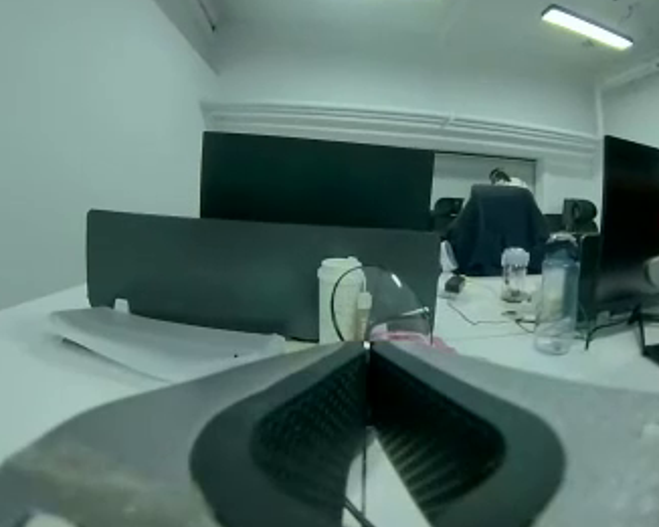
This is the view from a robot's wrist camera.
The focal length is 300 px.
Check whether the distance from the camera to the surface at (399, 57) is below 1 m.
no
how far is the surface at (461, 406) from the surface at (205, 368) in real life
Answer in meters.
0.47 m
Estimate the camera's range to the surface at (461, 406). Answer in meters.
0.07 m
